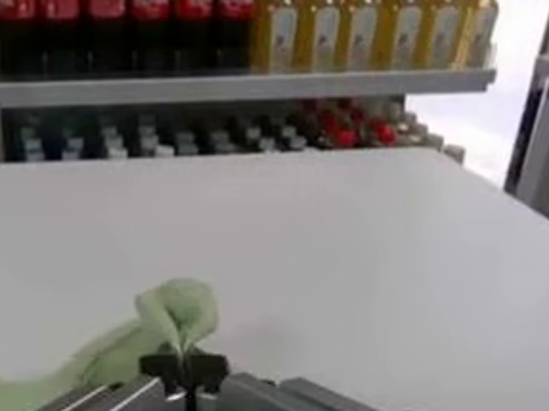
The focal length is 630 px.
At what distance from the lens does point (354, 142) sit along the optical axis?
1.24m

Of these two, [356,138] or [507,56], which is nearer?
[356,138]

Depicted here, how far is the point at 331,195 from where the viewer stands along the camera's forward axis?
0.50 metres

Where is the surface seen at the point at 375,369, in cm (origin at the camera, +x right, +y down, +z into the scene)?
(4.8, 8.0, 31.6)

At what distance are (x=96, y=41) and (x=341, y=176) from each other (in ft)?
2.04

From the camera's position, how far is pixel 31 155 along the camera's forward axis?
3.503ft

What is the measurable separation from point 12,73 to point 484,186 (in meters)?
0.75

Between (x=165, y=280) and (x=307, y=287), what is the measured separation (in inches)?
3.27

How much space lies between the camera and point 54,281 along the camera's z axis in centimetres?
34.8

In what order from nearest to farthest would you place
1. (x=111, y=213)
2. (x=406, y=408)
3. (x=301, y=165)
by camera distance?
(x=406, y=408) → (x=111, y=213) → (x=301, y=165)

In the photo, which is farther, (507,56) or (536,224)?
(507,56)

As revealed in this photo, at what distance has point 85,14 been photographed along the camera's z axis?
38.61 inches

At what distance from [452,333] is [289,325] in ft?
0.29

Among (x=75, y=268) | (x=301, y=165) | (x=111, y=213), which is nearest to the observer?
(x=75, y=268)

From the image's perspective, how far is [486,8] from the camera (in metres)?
1.18

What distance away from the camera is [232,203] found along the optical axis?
1.534ft

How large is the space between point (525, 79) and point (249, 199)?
161.3 cm

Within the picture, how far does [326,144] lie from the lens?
1230 mm

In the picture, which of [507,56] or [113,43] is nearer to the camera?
[113,43]

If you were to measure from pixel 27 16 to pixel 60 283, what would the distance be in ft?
2.39

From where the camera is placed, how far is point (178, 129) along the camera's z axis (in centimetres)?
126.6

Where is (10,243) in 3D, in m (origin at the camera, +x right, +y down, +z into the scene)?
(-0.169, 0.024, 0.380)

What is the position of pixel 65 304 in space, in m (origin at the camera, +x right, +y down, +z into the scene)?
(-0.114, 0.054, 0.329)
